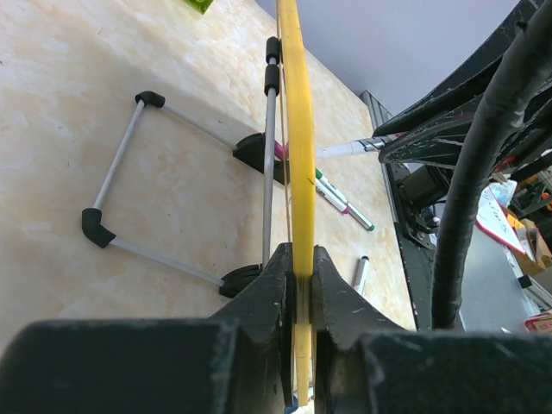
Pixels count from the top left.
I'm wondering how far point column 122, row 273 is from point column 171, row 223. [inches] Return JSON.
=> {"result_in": 2.2}
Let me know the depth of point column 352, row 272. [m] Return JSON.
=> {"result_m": 0.404}
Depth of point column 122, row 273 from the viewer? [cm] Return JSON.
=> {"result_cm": 23.2}
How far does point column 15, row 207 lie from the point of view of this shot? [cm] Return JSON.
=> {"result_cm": 21.3}
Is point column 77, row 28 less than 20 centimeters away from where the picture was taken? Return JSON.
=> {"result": false}
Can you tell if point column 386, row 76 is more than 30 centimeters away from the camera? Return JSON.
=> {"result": true}
